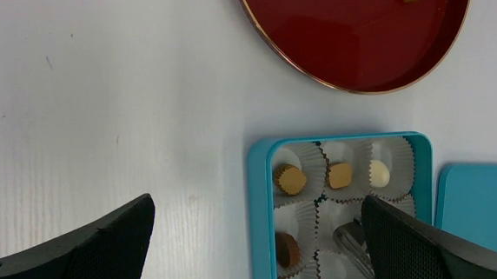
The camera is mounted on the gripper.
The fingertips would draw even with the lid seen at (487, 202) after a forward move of 167 millimeters.
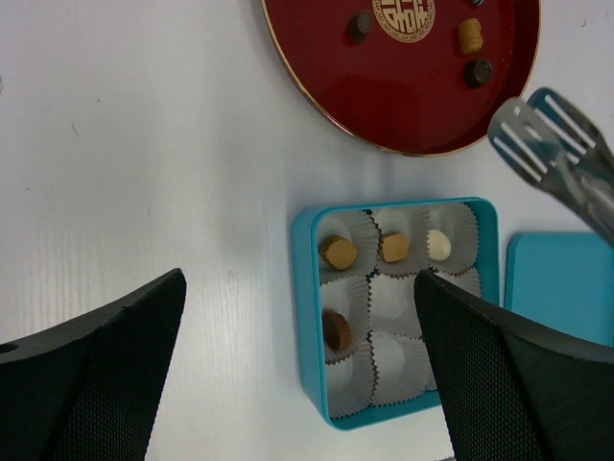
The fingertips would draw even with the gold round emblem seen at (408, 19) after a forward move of 311 millimeters.
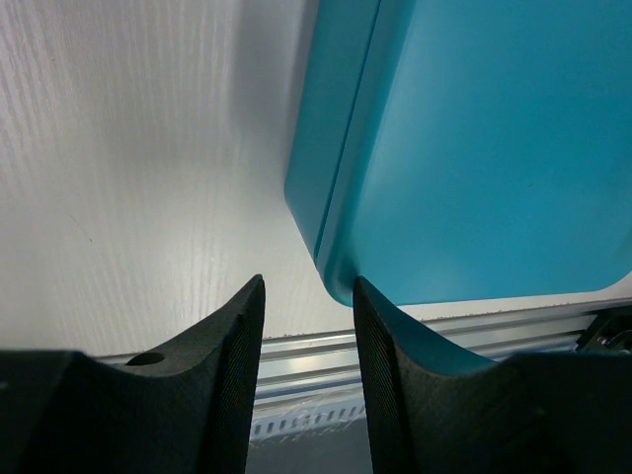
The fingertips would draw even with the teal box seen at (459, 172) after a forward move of 20 millimeters.
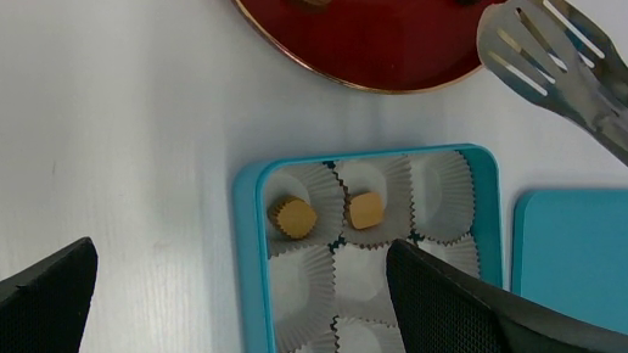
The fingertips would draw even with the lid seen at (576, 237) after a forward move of 162 millimeters.
